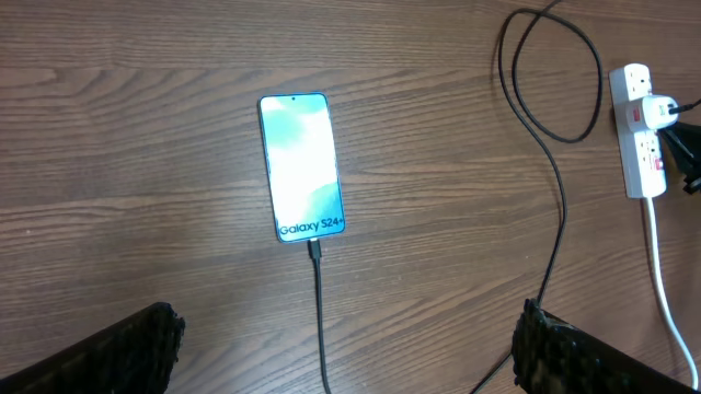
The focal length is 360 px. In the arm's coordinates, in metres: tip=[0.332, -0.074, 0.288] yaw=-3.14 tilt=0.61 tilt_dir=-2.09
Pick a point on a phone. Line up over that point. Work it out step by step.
Phone: pixel (296, 116)
Where the gripper would land: (256, 246)
Offset right in the image ≈ 0.036 m
Offset up in the image ≈ 0.141 m
Image right, in the arm's axes = (cos(yaw), sin(yaw)) = (cos(-3.14), sin(-3.14)) = (-1.000, -0.002)
Image up, in the arm's axes = (-sin(yaw), cos(yaw)) = (0.002, -1.000)
Move = offset right × image right + offset up × image up = 0.036 × (-1.000, -0.002) + 0.141 × (0.002, -1.000) = (-0.036, -0.141) m
Target = tip + move = (0.332, -0.074) + (-0.036, -0.141) = (0.296, -0.215) m
Distance to move = √((-0.036)² + (-0.141)²) = 0.146 m
Lined up before moving (within 0.02 m)? 0.146 ≥ 0.02, so no
